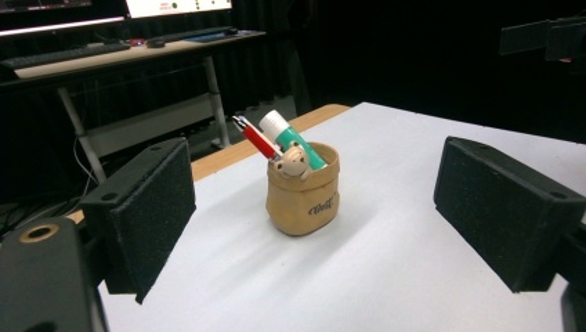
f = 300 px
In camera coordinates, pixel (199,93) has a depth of 7.2 feet.
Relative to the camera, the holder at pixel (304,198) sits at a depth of 1.0 feet.
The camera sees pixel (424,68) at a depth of 3.3 feet.
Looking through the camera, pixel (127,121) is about 5.4 feet away.
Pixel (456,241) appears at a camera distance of 1.0 feet.
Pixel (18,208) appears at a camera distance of 5.3 feet.
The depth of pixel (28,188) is 4.9 feet.
